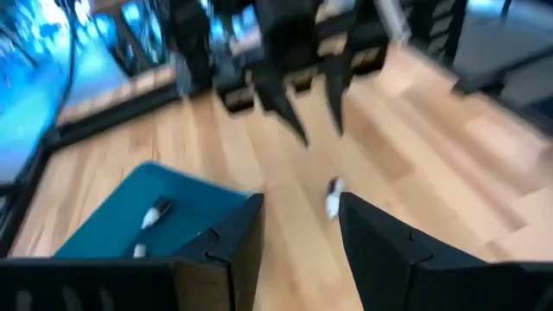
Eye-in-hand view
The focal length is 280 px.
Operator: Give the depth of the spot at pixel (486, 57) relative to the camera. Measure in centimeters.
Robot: 167.9 cm
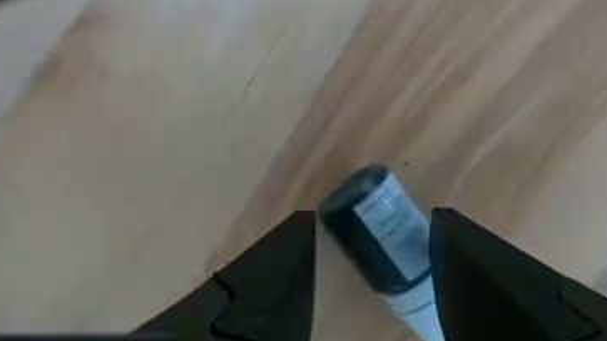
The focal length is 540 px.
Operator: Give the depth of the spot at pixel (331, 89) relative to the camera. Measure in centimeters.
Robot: 12.6 cm
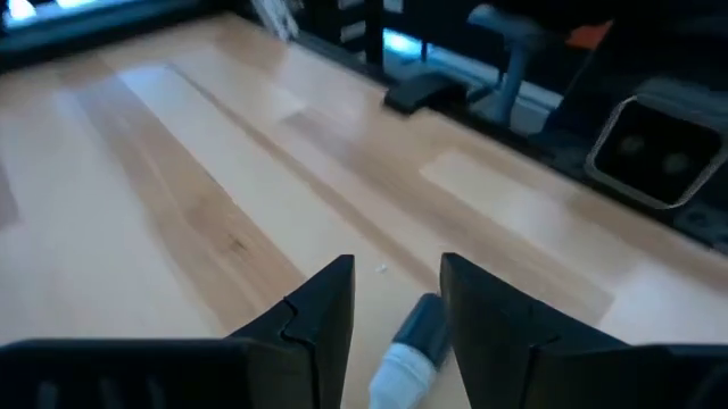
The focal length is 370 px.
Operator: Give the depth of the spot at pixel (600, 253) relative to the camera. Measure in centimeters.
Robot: 16.5 cm
